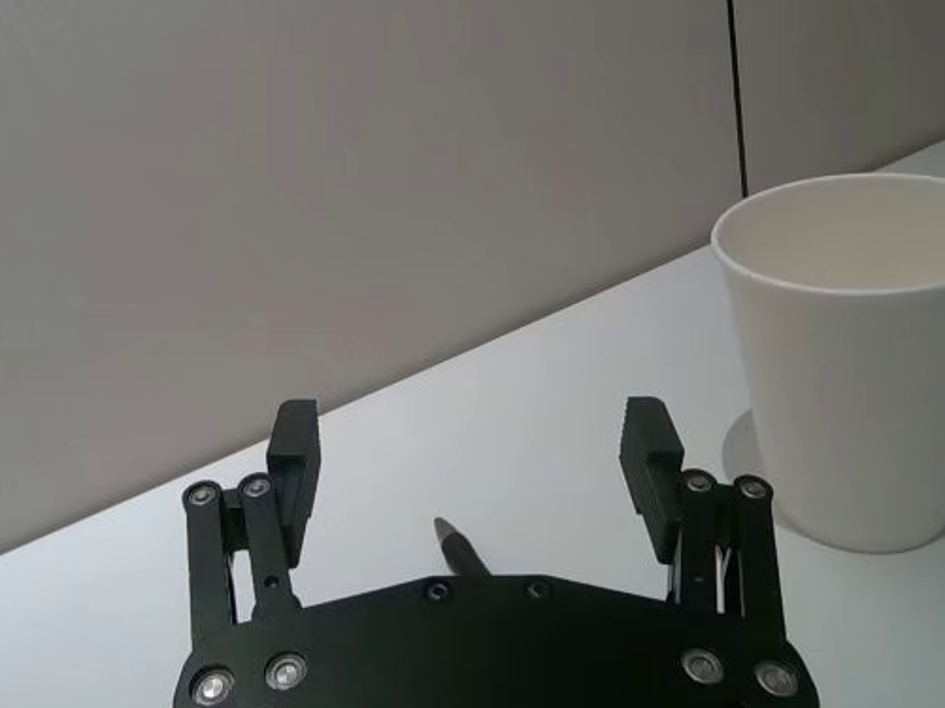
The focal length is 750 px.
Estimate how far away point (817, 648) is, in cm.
23.3
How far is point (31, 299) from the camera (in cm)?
34.6
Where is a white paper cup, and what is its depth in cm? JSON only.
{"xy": [872, 361], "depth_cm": 21.1}
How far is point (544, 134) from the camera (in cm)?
42.6
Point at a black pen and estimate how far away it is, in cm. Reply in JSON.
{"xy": [457, 542], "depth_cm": 30.3}
